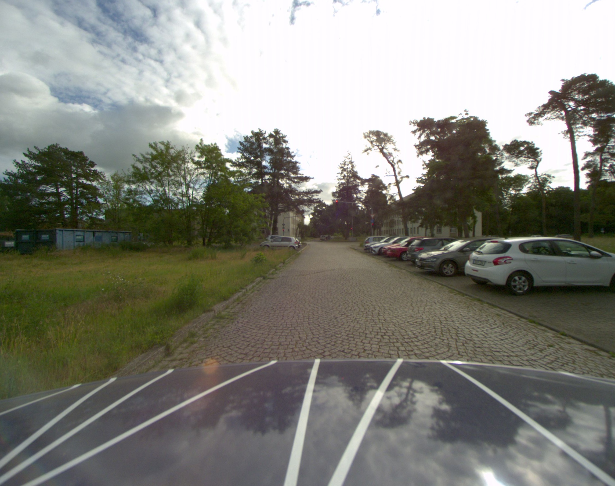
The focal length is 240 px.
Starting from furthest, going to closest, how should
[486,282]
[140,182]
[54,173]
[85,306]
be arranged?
[54,173], [140,182], [486,282], [85,306]

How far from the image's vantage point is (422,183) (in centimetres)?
4734

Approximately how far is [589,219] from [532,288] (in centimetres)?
5592

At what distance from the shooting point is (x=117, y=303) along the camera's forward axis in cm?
509

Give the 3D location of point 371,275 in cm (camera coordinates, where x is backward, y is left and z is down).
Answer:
(-1026, -274, 138)

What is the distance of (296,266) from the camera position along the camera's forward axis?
45.1 ft

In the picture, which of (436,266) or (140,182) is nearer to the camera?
(436,266)

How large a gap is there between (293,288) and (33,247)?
1876 centimetres

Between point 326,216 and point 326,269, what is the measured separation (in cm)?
6815

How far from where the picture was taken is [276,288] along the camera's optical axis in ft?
26.0

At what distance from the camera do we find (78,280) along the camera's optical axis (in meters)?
9.01

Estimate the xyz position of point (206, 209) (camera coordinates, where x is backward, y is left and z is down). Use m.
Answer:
(-21.03, 8.47, -2.85)

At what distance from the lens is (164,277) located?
961 centimetres

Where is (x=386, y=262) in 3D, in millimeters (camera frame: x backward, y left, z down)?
(-16104, -5309, 1247)

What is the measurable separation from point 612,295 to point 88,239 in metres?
26.9

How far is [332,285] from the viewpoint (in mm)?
8361

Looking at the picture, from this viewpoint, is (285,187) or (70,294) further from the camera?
(285,187)

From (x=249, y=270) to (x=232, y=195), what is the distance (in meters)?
15.4

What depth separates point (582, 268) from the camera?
5.86 m

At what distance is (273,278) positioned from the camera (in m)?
10.1

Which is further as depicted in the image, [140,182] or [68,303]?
[140,182]

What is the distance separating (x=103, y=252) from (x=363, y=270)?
17504 millimetres

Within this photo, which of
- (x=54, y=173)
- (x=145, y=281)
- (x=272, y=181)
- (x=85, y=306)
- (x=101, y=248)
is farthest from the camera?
(x=54, y=173)
